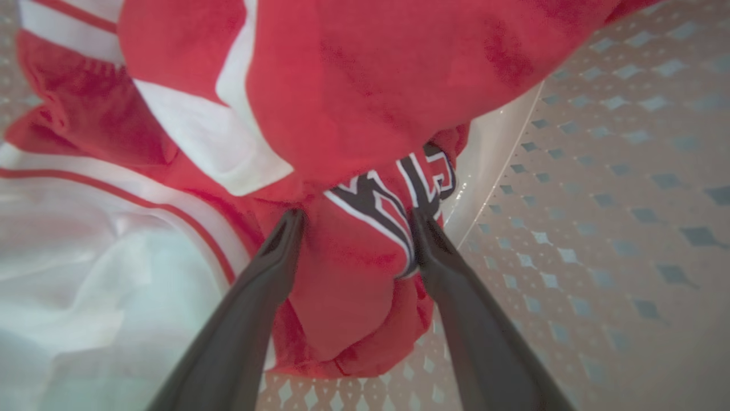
The camera's distance to the spot at pixel (516,140) is greater than its distance to the spot at pixel (564,205) by 2.9 centimetres.
The camera's distance to the spot at pixel (556,116) is greater than its distance to the spot at pixel (580,282) by 2.3 centimetres.
In this image, the depth of the spot at pixel (578,309) is roughly 9.0 centimetres.
The spot at pixel (578,309) lies at a distance from the spot at pixel (564,205) of about 3.7 centimetres.
The camera sees the spot at pixel (622,180) at a depth of 8.7 centimetres.
